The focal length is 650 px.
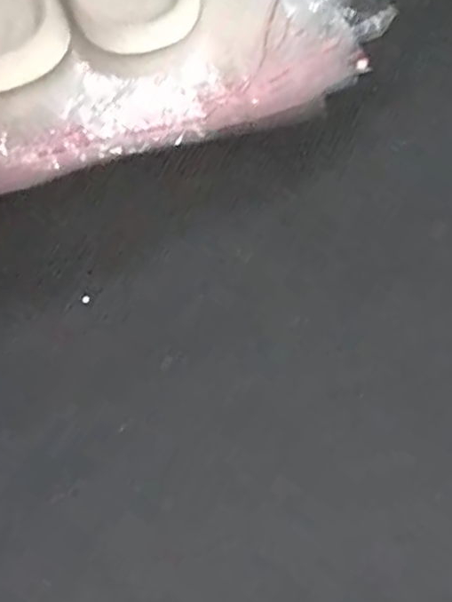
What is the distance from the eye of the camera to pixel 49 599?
1.144ft

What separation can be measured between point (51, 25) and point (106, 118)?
3.28 inches

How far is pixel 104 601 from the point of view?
352 mm

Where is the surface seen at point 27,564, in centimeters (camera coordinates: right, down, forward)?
(-10.0, 13.2, 35.2)

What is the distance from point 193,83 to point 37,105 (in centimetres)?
9.8

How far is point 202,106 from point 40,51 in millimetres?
116

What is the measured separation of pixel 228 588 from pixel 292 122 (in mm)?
269

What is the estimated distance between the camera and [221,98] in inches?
15.32

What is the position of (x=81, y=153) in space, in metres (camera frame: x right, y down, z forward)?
(-0.086, -0.090, 0.385)

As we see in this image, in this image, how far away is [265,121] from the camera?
1.302 ft

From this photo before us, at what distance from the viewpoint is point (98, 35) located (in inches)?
16.08

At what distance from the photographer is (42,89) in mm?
407

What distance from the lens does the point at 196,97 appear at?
39.5 cm

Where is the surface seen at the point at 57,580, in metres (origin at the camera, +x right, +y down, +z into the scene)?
(-0.085, 0.140, 0.352)

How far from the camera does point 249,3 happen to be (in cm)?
41.6

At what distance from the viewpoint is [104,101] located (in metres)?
0.400
